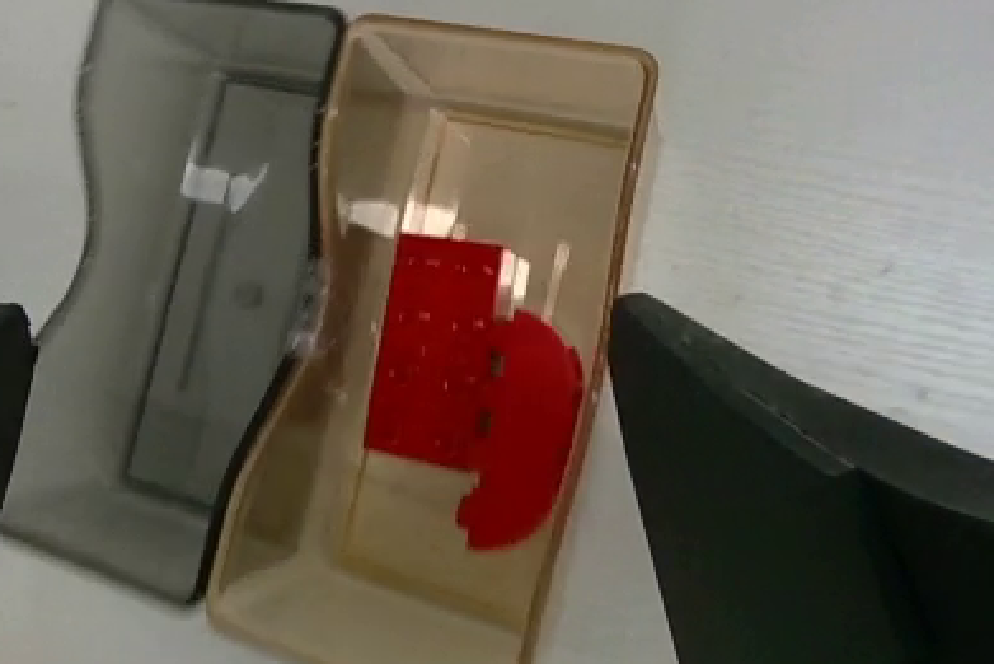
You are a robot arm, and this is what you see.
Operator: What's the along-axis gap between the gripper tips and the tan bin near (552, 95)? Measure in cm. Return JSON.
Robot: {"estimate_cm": 10.8}
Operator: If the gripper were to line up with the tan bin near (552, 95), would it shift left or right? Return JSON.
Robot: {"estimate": "right"}
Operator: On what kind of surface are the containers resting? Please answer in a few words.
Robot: A pale, whitish surface
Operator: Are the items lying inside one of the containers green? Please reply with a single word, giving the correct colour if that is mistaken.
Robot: Red
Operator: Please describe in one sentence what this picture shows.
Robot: Two translucent bins, one grey and empty and the other tan with two red pieces inside, stand side by side on a pale surface between the dark fingers of a gripper.
